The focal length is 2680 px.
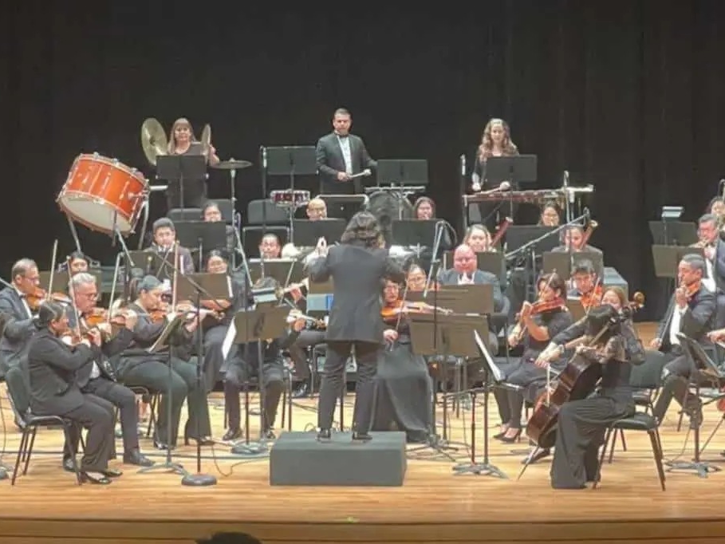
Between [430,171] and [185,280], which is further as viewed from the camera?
[430,171]

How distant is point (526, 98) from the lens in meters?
29.7

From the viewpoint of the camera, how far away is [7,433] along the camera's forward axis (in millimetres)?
19946

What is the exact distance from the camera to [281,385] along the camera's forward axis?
1918cm

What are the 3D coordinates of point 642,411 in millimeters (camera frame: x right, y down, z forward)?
(2154, 1071, 20660)

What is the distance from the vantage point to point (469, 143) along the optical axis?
99.2ft

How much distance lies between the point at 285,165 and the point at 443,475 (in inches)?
333

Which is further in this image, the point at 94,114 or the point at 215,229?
the point at 94,114

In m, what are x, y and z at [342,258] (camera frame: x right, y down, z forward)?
(-0.12, -0.08, 16.75)

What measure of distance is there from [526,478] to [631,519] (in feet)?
13.1

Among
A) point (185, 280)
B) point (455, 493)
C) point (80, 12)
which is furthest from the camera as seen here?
point (80, 12)

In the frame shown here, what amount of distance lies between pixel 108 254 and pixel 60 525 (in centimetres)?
1794

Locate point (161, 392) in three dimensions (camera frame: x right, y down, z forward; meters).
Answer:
(-1.36, 0.81, 18.11)

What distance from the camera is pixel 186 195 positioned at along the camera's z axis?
25571mm

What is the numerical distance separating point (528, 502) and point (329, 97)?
50.3ft

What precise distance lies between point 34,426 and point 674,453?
4.44 meters

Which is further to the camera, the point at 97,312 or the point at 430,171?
the point at 430,171

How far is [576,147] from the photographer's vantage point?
2977 centimetres

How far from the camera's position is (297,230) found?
22.3 m

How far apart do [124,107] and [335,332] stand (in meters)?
14.0

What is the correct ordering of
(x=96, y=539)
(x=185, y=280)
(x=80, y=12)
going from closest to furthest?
(x=96, y=539)
(x=185, y=280)
(x=80, y=12)

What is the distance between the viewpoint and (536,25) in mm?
29408

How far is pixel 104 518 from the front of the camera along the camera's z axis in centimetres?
1252
